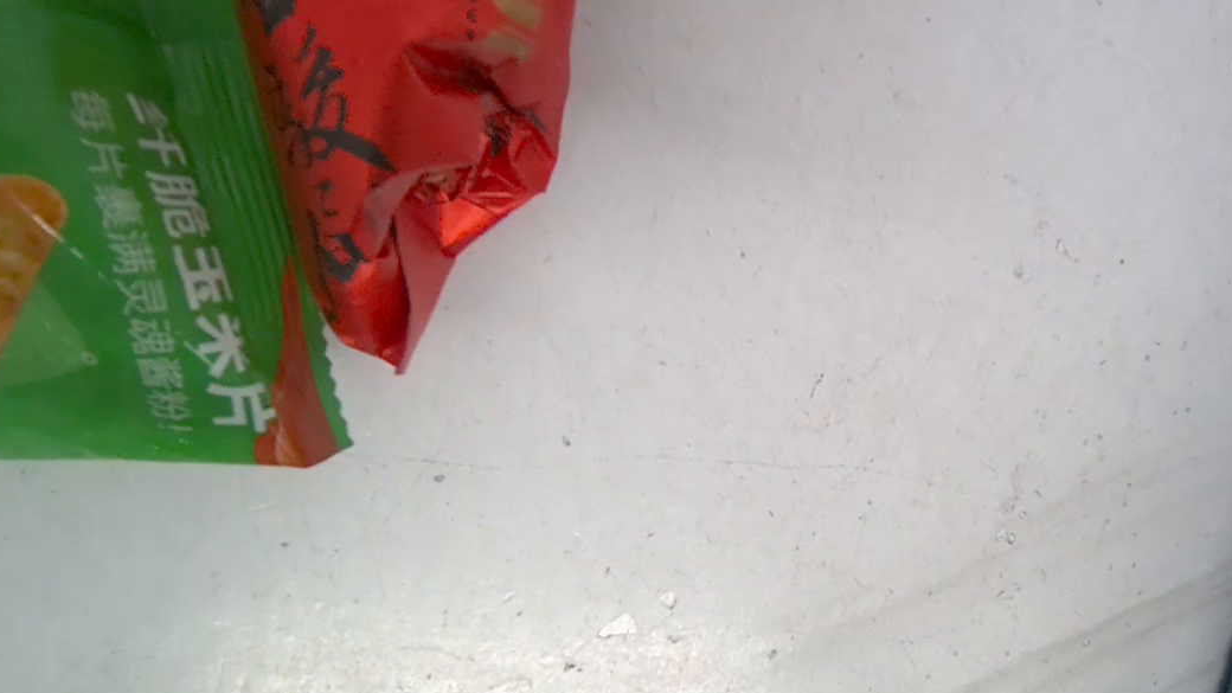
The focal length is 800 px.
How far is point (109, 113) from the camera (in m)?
0.105
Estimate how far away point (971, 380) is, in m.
0.229
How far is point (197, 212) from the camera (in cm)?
11.6
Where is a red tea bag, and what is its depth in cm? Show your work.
Location: (409, 19)
Endpoints: (271, 128), (567, 59)
Size in pixels = √((567 − 271)² + (128 − 59)²) = 304 px
True size ≈ 4.6 cm
Distance = focal length × true size ÷ size in pixels = 800 × 4.6 ÷ 304 = 12.1 cm
